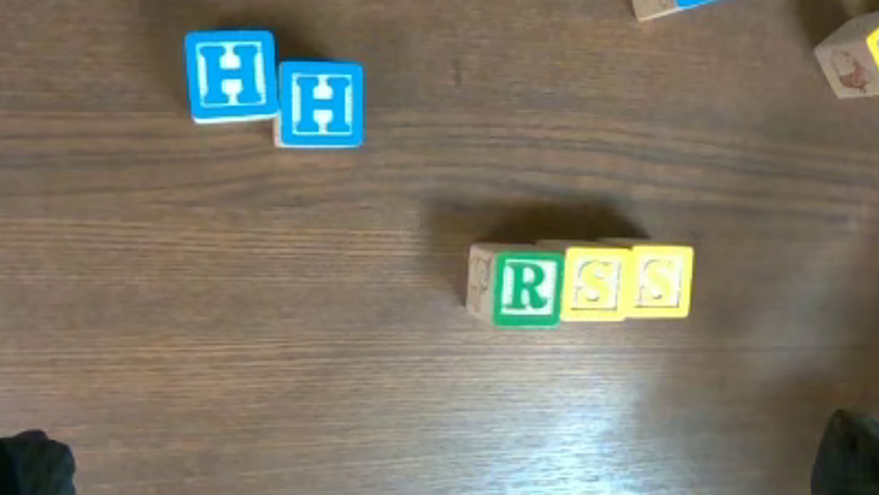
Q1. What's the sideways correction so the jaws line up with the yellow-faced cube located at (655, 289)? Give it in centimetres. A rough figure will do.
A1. 10 centimetres to the right

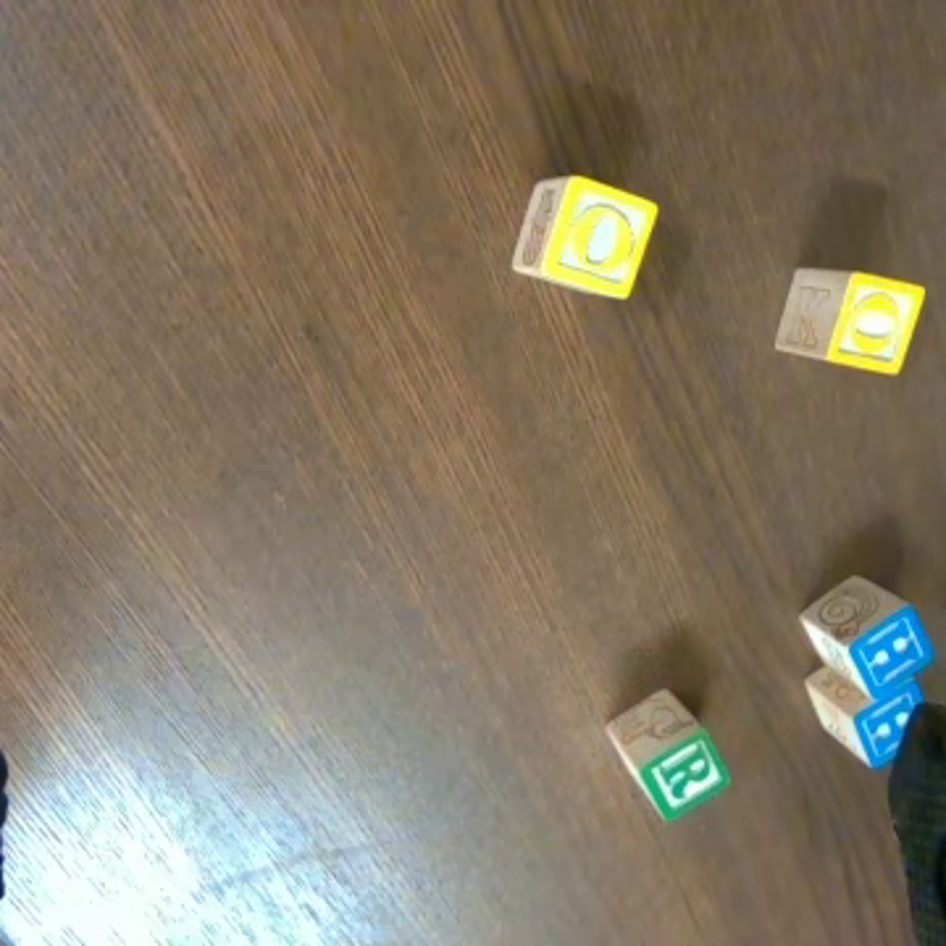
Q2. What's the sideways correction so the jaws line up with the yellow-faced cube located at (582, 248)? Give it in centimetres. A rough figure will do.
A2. 5 centimetres to the right

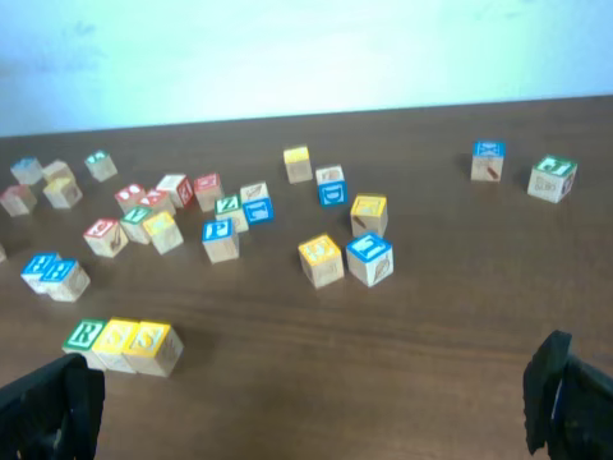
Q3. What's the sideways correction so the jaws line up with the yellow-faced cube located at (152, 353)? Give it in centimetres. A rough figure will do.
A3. 11 centimetres to the left

